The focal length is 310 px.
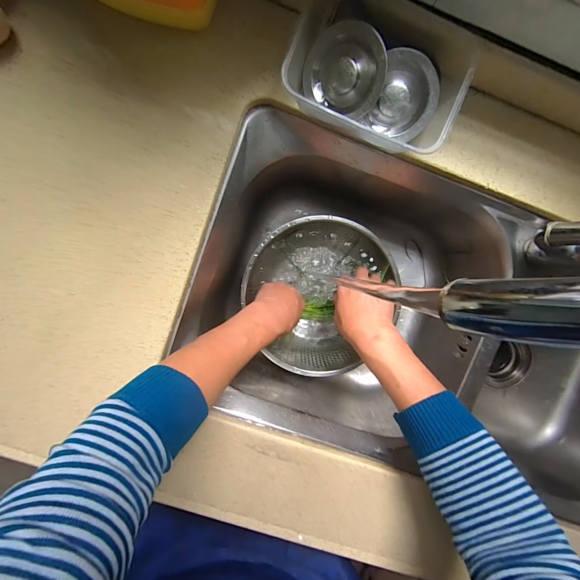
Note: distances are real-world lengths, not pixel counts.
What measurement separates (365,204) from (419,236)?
0.108m

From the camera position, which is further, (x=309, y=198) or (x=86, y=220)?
(x=309, y=198)

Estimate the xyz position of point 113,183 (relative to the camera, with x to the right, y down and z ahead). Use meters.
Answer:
(-0.194, -0.118, 0.340)

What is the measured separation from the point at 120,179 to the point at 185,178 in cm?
7.1

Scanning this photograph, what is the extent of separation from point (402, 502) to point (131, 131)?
1.830ft

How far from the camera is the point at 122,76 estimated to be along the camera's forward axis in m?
0.333

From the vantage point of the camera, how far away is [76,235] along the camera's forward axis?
0.339m

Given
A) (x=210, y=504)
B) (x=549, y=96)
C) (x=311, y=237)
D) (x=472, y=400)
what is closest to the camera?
(x=549, y=96)

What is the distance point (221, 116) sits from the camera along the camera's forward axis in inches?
13.30

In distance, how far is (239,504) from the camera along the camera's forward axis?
0.389 meters

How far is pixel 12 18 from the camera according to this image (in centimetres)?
31.4

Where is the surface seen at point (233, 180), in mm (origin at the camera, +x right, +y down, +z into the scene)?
(-68, -131, 371)

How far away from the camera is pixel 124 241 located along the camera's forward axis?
34.8 cm

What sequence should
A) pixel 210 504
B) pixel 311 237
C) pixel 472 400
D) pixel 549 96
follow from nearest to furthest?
pixel 549 96 < pixel 210 504 < pixel 472 400 < pixel 311 237

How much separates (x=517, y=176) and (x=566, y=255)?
0.343ft

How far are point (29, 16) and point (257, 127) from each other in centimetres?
25.2

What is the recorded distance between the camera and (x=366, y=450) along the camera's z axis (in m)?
0.416

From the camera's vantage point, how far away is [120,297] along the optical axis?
35.7 centimetres

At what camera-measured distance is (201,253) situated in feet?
1.211

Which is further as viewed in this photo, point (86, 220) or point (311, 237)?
point (311, 237)

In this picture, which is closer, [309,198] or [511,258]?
[511,258]

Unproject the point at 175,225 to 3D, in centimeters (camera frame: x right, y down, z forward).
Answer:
(-13.0, -7.3, 35.1)

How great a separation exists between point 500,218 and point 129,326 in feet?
1.577
